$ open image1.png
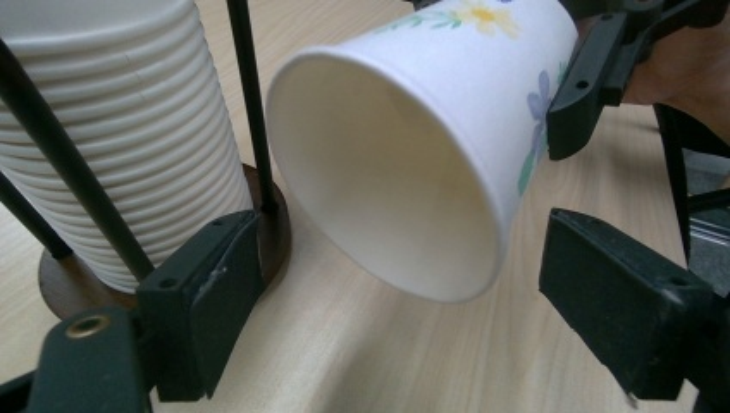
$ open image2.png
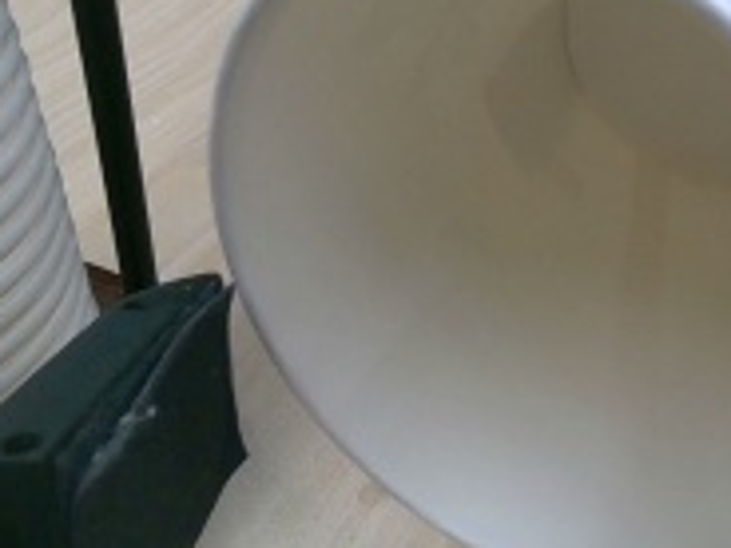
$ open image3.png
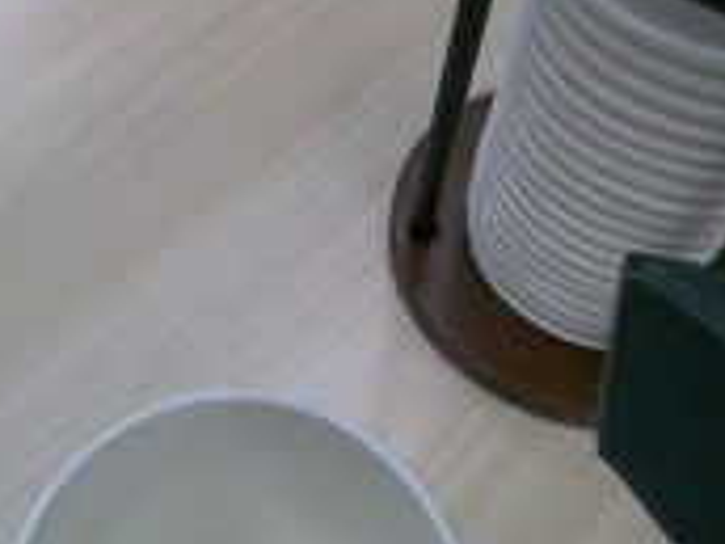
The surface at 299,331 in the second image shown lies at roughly 4.0 inches from the camera.
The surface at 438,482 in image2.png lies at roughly 4.0 inches from the camera.
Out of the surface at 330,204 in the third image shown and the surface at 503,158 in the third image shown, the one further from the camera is the surface at 330,204 in the third image shown.
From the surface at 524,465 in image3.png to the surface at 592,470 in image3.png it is 0.6 inches.
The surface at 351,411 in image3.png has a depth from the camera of 9.4 inches.
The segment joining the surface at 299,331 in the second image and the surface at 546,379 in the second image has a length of 1.2 inches.
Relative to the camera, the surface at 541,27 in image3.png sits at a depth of 7.3 inches.
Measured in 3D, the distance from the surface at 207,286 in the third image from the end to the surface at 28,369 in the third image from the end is 4.8 inches.
